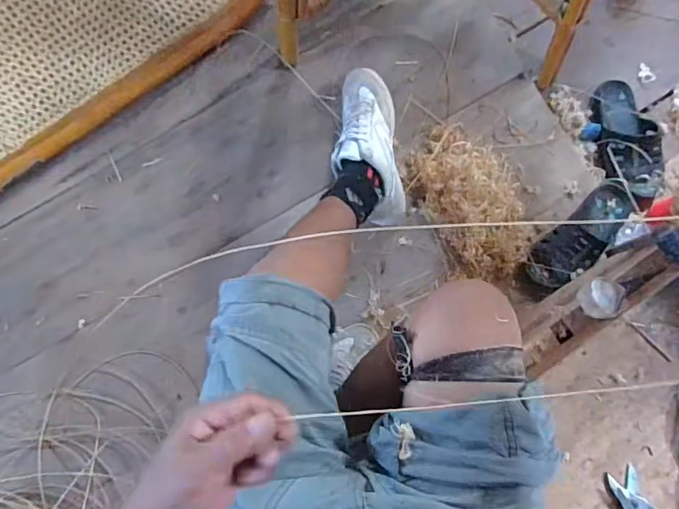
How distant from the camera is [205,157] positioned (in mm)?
932

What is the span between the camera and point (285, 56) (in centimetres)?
92.9

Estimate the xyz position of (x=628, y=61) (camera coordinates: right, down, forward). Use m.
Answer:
(0.592, -0.389, 0.987)

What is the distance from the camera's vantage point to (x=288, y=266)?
26.00 inches

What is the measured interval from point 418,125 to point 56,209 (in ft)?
2.15

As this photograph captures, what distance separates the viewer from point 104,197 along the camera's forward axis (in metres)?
0.91

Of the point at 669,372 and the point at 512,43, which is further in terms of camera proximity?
the point at 512,43

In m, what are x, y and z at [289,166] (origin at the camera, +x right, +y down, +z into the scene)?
(-0.086, -0.155, 0.923)

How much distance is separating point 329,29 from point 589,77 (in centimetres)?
51.5

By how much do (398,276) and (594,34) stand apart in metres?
0.64

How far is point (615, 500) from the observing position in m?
0.54

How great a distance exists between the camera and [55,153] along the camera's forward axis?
0.91 m

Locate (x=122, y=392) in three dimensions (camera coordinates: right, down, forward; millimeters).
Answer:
(-360, 237, 841)

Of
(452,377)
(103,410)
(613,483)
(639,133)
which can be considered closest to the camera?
(452,377)

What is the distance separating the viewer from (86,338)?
0.86m

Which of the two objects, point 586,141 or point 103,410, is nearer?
point 103,410

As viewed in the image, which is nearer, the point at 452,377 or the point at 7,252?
the point at 452,377

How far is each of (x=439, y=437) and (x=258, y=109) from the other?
0.69m

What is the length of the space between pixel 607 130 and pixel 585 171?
3.59 inches

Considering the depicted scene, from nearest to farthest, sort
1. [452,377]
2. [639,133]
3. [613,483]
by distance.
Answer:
1. [452,377]
2. [613,483]
3. [639,133]

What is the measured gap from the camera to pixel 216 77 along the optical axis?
943 mm

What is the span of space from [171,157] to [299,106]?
24.8 centimetres

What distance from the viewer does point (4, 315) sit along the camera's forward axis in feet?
2.87
